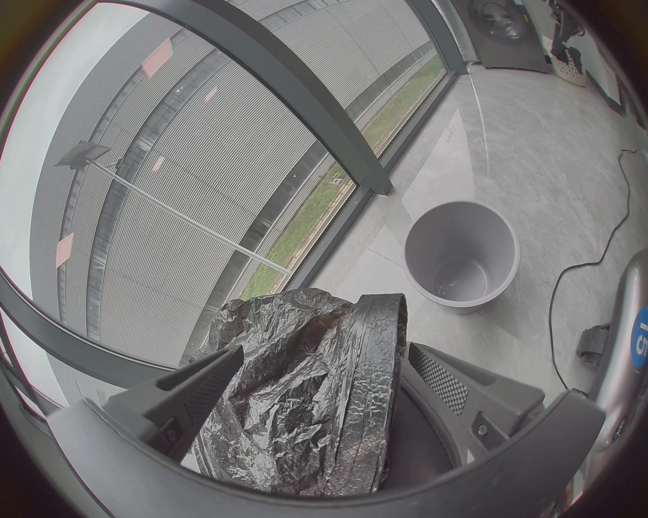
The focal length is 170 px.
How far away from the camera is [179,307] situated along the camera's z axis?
58.3 centimetres

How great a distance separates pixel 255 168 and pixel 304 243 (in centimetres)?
40.2

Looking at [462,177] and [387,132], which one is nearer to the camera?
[462,177]

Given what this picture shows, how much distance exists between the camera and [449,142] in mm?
647

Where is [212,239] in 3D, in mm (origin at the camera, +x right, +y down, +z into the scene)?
(-417, -72, 577)

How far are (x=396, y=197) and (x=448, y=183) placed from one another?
0.777ft

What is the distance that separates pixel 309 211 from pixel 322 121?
0.381m

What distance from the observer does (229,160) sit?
0.498 meters

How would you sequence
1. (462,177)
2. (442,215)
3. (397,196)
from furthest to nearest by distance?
(397,196), (462,177), (442,215)

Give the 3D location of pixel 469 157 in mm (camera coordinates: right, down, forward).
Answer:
(631, -440, 546)

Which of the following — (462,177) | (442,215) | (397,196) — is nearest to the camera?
(442,215)

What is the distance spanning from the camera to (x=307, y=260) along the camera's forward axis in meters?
0.876

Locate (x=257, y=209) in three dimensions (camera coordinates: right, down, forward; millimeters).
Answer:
(-259, -192, 636)

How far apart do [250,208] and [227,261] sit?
232mm

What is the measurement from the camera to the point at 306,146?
0.632 meters

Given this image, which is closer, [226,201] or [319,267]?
[226,201]

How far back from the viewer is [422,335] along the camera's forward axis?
0.452 meters

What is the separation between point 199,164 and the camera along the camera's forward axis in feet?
1.474

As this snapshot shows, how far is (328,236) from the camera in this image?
85.5cm

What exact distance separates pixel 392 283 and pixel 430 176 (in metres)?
0.514

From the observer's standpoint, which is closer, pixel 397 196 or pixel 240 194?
pixel 240 194

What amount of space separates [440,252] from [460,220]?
122 millimetres

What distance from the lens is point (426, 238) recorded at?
40.0cm
